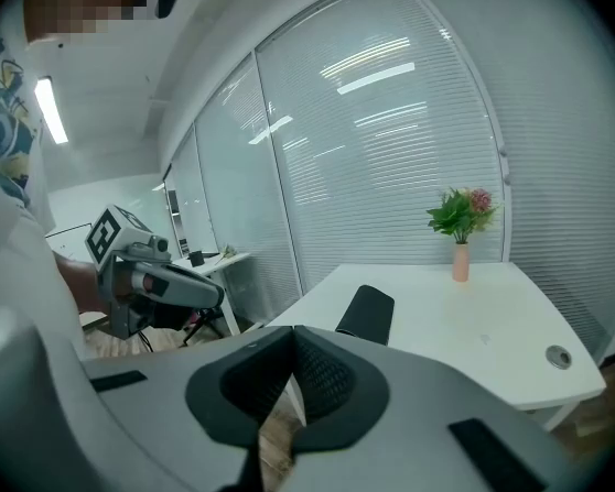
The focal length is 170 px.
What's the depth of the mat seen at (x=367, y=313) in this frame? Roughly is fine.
about 44 centimetres

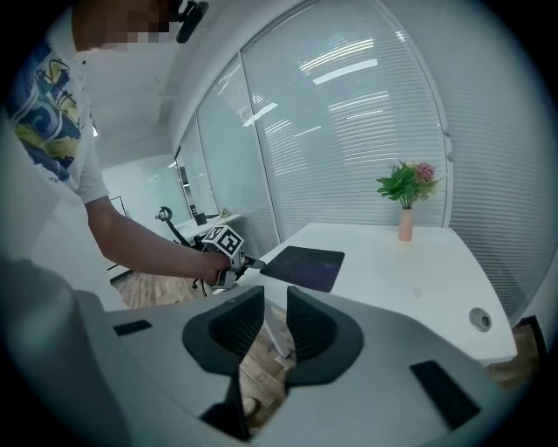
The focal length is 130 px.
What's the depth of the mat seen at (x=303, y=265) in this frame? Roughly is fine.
about 47 centimetres

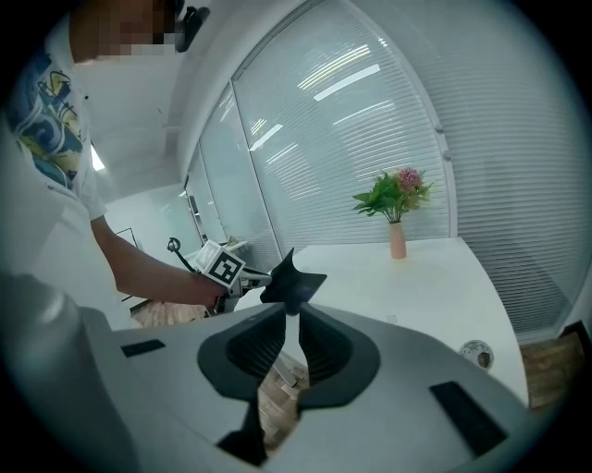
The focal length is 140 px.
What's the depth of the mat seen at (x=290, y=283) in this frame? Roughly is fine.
about 52 centimetres

